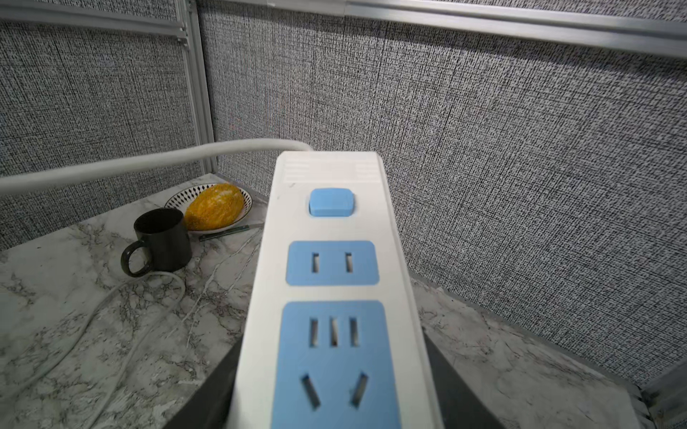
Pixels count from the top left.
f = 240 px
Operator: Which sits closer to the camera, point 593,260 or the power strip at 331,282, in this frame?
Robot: The power strip at 331,282.
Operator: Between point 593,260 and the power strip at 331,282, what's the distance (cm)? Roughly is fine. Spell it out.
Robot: Fifty centimetres.
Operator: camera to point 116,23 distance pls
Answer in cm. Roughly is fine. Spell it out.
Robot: Fifty-four centimetres.
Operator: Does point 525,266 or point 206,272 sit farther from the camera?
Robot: Point 206,272.
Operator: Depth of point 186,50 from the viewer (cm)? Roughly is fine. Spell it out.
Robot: Sixty-eight centimetres.
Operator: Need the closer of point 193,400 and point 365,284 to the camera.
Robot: Point 193,400.
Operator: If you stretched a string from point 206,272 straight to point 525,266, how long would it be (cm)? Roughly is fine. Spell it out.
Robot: Sixty-three centimetres.
